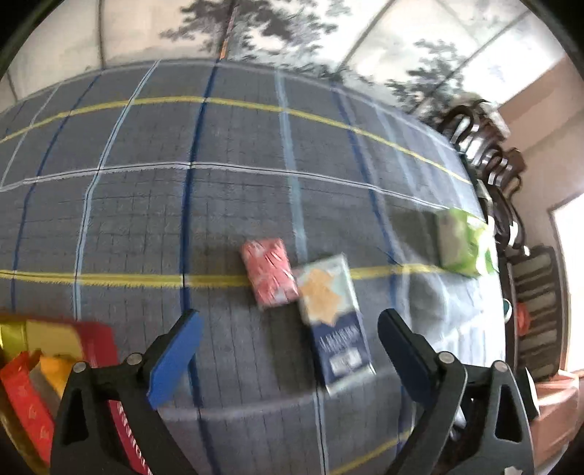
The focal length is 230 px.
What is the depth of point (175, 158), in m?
0.18
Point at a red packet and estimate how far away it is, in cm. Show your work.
Location: (266, 261)
Opposite edges: (259, 240), (279, 304)
Size in pixels = sqrt((279 - 259)^2 + (304 - 240)^2) = 67 px
Actual size ≈ 5.1 cm
Distance from the camera = focal length * actual size / size in pixels = 230 * 5.1 / 67 = 17.5 cm
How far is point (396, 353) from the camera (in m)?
0.08
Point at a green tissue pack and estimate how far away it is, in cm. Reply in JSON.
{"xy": [467, 246], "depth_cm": 24.5}
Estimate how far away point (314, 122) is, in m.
0.27
